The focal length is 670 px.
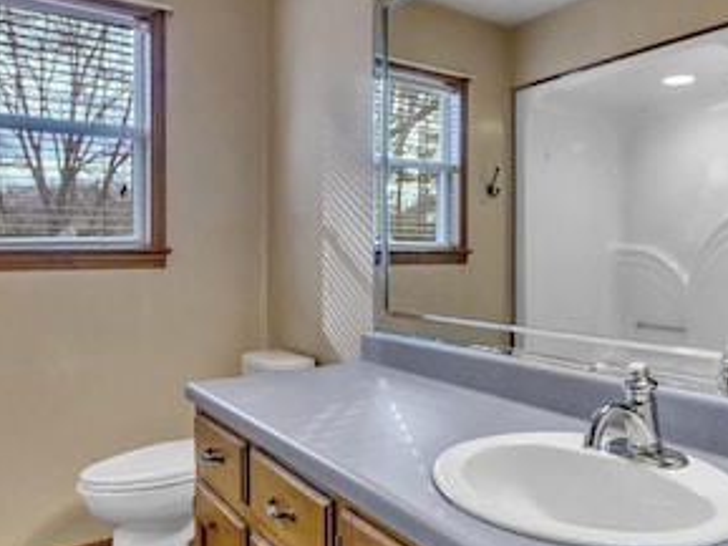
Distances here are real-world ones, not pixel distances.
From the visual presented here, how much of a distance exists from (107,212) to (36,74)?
1.75 feet

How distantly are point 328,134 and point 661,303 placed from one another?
1481 mm

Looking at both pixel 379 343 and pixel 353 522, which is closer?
pixel 353 522

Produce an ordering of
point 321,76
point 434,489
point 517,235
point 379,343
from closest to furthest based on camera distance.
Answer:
point 434,489 < point 517,235 < point 379,343 < point 321,76

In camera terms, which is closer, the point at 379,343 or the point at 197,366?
the point at 379,343

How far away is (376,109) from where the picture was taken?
2.10m

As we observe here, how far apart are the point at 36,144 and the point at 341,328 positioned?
127cm

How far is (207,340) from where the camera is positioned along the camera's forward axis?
2872mm

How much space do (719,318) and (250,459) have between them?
969mm

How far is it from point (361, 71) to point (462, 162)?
2.01 ft

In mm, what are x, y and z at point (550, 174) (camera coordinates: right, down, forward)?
(450, -236, 1539)

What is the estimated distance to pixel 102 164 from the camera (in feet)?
8.87

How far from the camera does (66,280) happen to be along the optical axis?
8.61ft

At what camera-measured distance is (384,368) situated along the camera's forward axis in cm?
195

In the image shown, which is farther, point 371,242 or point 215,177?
point 215,177

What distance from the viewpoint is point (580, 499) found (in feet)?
3.56

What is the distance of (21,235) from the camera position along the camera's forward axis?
2.57m

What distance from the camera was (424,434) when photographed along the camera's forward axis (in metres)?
1.26

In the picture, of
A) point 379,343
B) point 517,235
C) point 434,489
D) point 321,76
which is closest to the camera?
point 434,489

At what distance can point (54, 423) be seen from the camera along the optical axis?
2623 mm

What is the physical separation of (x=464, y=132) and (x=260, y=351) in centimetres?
151

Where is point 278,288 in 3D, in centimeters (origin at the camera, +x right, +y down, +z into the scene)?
(-33, 6, 286)

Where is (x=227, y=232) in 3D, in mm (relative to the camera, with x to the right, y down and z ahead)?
(-532, -173, 2898)
